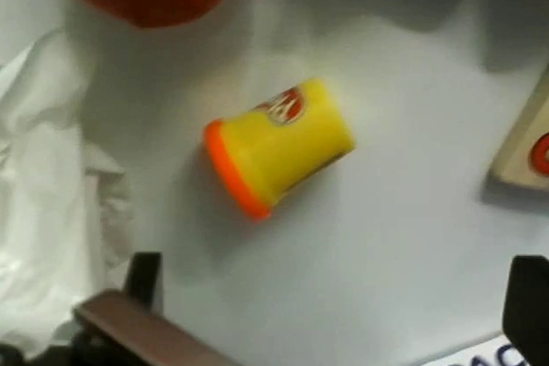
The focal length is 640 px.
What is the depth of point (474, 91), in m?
0.303
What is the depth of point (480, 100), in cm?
30.5
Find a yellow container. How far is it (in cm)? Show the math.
Location: (268, 146)
Endpoints: (221, 179), (339, 114)
Span in pixels = sqrt((339 - 221)^2 + (179 - 114)^2) = 135 px
Real span ≈ 5.7 cm
Depth = focal length * real span / span in pixels = 640 * 5.7 / 135 = 27.0 cm
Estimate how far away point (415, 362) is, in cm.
41.3
